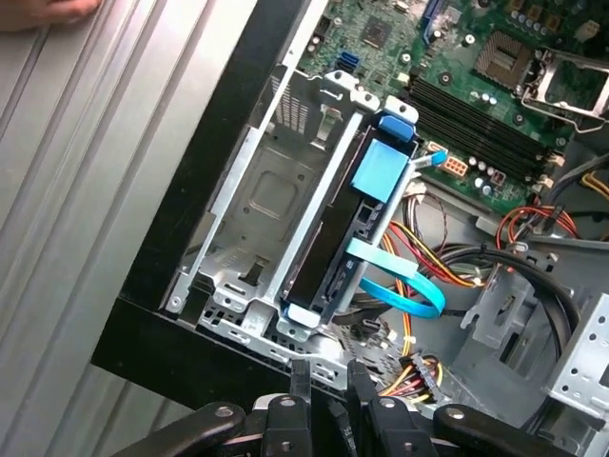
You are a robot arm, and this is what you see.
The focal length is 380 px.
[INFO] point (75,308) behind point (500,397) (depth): 7 cm
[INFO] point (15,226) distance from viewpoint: 34 cm
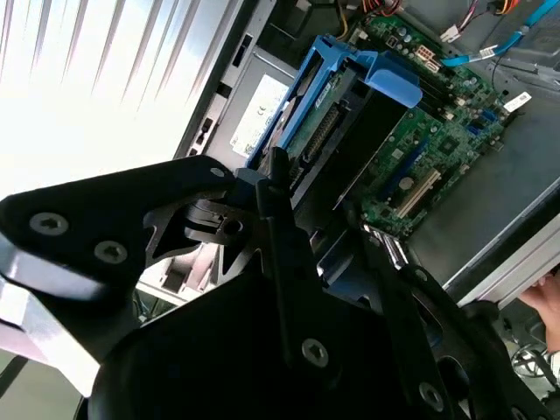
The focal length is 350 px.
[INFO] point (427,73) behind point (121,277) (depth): 36 cm
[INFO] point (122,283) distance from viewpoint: 7 cm
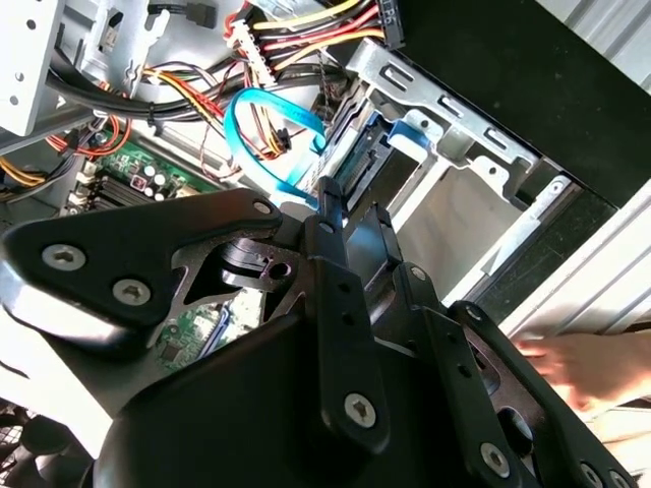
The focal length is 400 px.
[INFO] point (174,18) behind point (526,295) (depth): 10 cm
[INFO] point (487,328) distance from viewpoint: 12 cm
